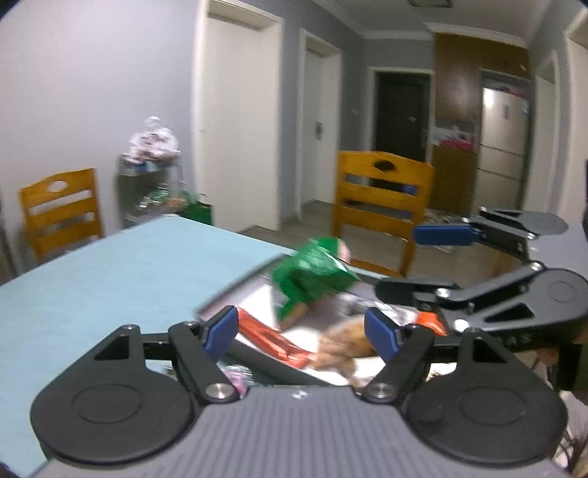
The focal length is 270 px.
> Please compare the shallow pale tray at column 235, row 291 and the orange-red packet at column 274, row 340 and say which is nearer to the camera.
orange-red packet
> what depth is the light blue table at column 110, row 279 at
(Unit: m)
0.408
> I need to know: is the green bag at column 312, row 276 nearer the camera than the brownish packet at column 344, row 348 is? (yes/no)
no
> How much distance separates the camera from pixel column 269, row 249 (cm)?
54.1
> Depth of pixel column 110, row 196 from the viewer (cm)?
129.1
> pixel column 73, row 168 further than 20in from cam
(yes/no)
yes
